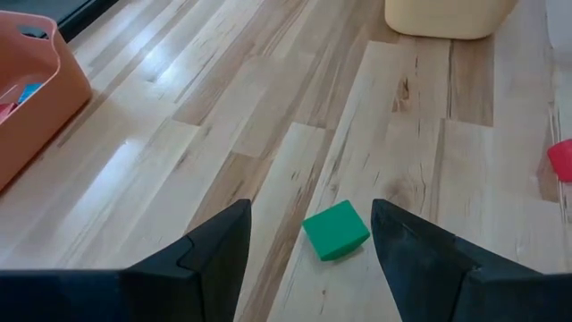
**Question:** Tell me whether the orange bin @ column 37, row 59 sits left of the fingers. Reply YES or NO.
**Answer:** YES

**Question:** Fingertips to the red block @ column 557, row 157: how far? Report lengths in cm.
**Answer:** 23.0 cm

**Question:** What move in the plane perpendicular to the gripper's axis makes the tool tip face the small green block @ column 336, row 229 head-on? Report lengths in cm.
**Answer:** right by 2.3 cm, down by 5.5 cm

**Question:** Tell me how much farther the gripper must advance to line up with the small green block @ column 336, row 229. Report lengths in cm.
**Answer:** 7.6 cm

